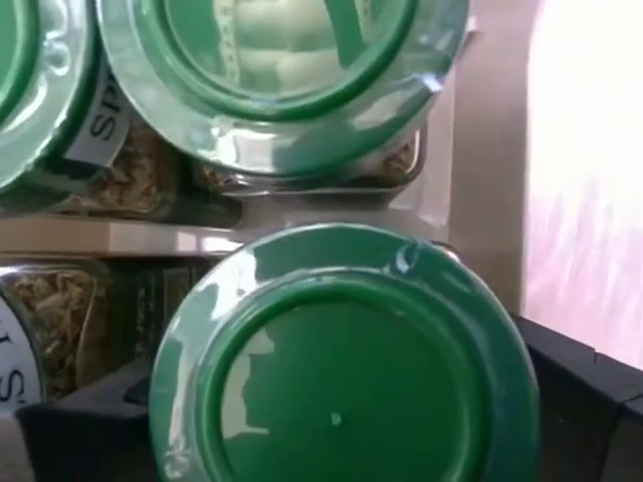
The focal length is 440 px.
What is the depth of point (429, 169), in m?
0.151
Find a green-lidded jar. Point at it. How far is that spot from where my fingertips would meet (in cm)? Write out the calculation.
Where the fingertips would meet: at (352, 321), depth ≈ 11.0 cm
Green-lidded jar: at (344, 374), depth ≈ 5.6 cm
Ahead = object depth - fingertip depth = 5.6 - 11.0 = -5.4 cm
Right of the fingertips ≈ -0.6 cm
Down from the fingertips ≈ -0.3 cm
Straight-line distance = √(ahead² + right² + down²) = √((-5.4)² + (-0.6)² + (-0.3)²) = 5.4 cm
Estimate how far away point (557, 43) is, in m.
0.150
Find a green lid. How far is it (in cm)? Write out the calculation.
Location: (279, 85)
Edge pixels: (125, 89), (438, 89)
Size in pixels = 438 - 125 = 313 px
True size ≈ 4.2 cm
Distance = focal length · true size / size in pixels = 440 · 4.2 / 313 = 5.9 cm
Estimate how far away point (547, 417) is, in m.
0.071
